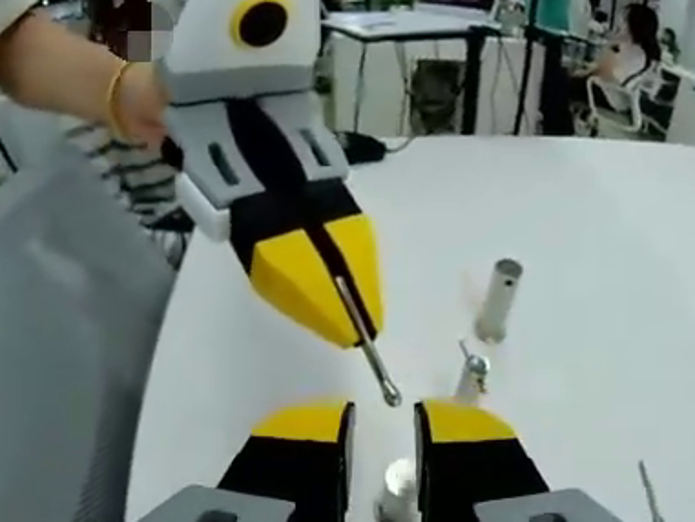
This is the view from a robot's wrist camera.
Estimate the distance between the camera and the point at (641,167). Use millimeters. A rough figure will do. 502 millimetres
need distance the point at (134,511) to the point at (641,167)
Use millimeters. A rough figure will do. 769 millimetres
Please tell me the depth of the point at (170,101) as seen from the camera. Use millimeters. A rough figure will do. 150 millimetres
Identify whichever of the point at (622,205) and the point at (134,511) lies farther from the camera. The point at (622,205)
